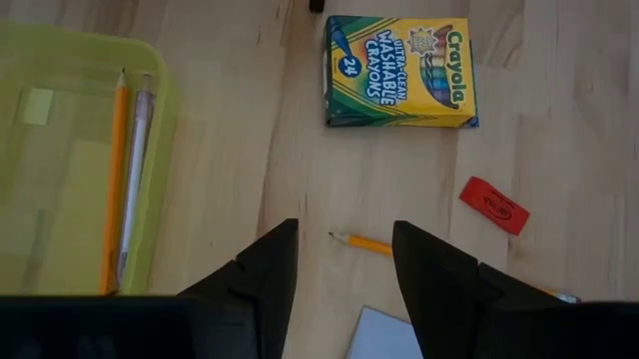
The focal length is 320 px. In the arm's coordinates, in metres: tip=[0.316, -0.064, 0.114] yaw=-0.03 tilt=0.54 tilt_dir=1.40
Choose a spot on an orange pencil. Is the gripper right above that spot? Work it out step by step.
Orange pencil: pixel (361, 242)
Going straight down, the gripper lands at: (323, 241)
Offset right in the image: about 0.027 m
Offset up in the image: about -0.001 m
Image right, in the arm's axes = (cos(yaw), sin(yaw)) = (cos(-0.03), sin(-0.03)) = (1.000, -0.030)
Image up, in the arm's axes = (-sin(yaw), cos(yaw)) = (0.030, 1.000)
Move = offset right * image right + offset up * image up = 0.027 * (1.000, -0.030) + (-0.001) * (0.030, 1.000) = (0.027, -0.002) m
Target = tip + move = (0.316, -0.064) + (0.027, -0.002) = (0.343, -0.066) m
Distance to move = sqrt(0.027^2 + (-0.002)^2) = 0.027 m
Lined up (within 0.02 m)? 0.027 >= 0.02, so no
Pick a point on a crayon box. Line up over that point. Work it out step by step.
Crayon box: pixel (400, 73)
Going straight down, the gripper lands at: (323, 241)
Offset right in the image: about 0.052 m
Offset up in the image: about 0.114 m
Image right, in the arm's axes = (cos(yaw), sin(yaw)) = (cos(-0.03), sin(-0.03)) = (1.000, -0.030)
Image up, in the arm's axes = (-sin(yaw), cos(yaw)) = (0.030, 1.000)
Move = offset right * image right + offset up * image up = 0.052 * (1.000, -0.030) + 0.114 * (0.030, 1.000) = (0.055, 0.112) m
Target = tip + move = (0.316, -0.064) + (0.055, 0.112) = (0.371, 0.048) m
Distance to move = sqrt(0.055^2 + 0.112^2) = 0.125 m
Lined up before the move (within 0.02 m)? 0.125 >= 0.02, so no
